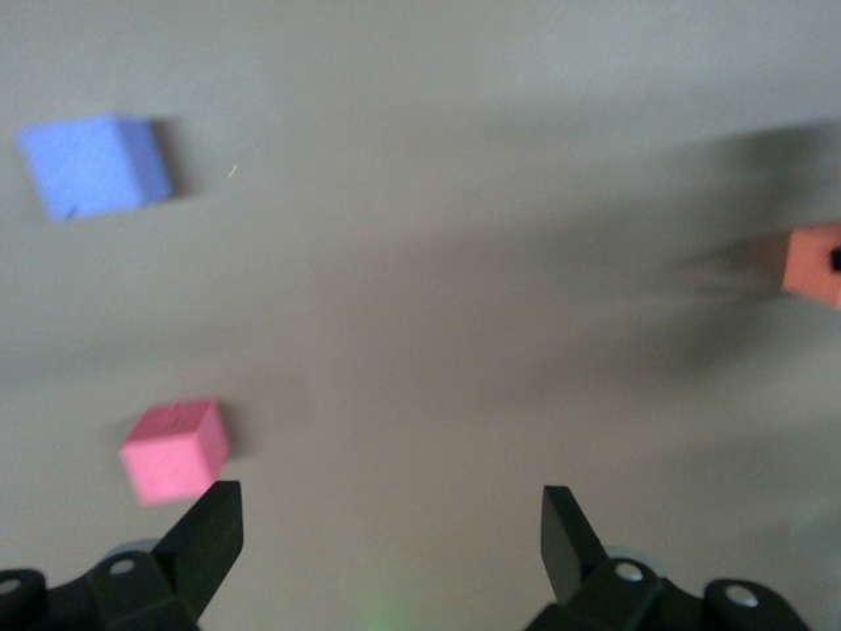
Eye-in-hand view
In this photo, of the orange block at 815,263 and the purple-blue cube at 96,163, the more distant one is the orange block.
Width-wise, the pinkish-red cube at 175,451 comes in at 9.2 cm.
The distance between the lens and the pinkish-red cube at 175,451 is 41.8 cm.
